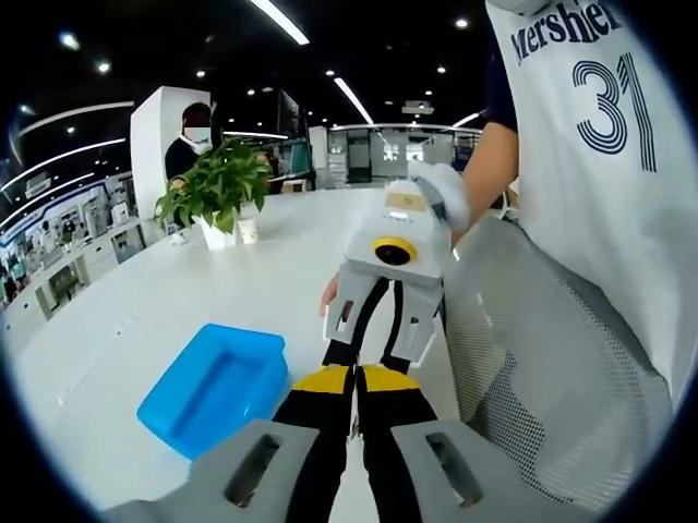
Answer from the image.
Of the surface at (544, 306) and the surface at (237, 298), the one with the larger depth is the surface at (237, 298).
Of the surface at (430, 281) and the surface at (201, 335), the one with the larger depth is the surface at (201, 335).
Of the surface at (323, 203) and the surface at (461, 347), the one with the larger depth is the surface at (323, 203).
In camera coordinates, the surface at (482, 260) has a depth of 12.0in.
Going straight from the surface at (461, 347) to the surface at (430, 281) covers 6.8in.
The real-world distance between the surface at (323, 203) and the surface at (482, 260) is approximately 40.3in.
